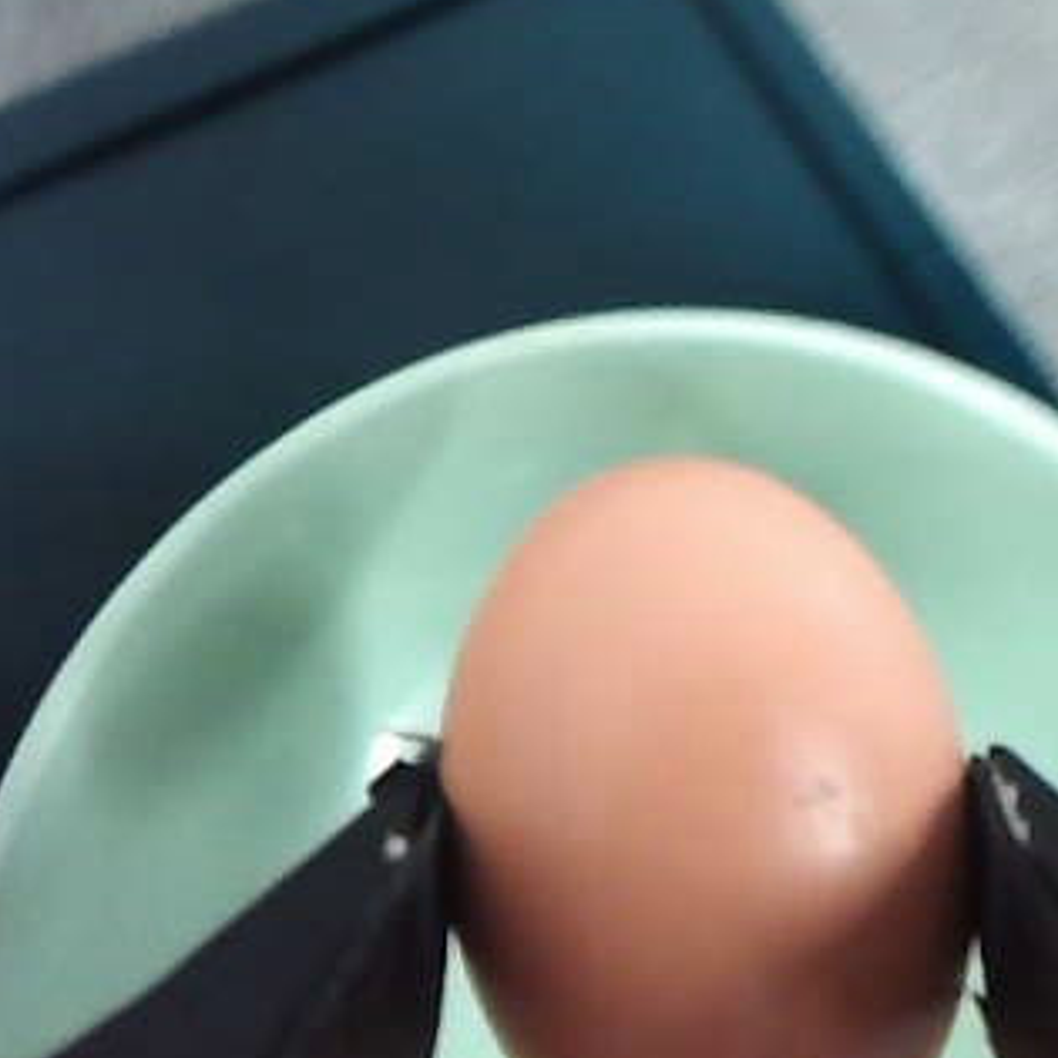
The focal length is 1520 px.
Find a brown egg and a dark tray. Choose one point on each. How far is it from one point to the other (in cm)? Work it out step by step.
Brown egg: pixel (707, 824), depth ≈ 10.2 cm
Dark tray: pixel (179, 270), depth ≈ 22.2 cm
Gap across the image ≈ 9.3 cm
Depth gap = 22.2 - 10.2 = 12.0 cm
Distance = sqrt(gap across the image^2 + depth gap^2) = sqrt(9.3^2 + 12.0^2) = 15.2 cm
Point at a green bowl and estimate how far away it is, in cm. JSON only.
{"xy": [287, 670], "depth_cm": 17.0}
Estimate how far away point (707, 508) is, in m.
0.116
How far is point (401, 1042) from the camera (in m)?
0.105
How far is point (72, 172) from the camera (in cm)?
22.4
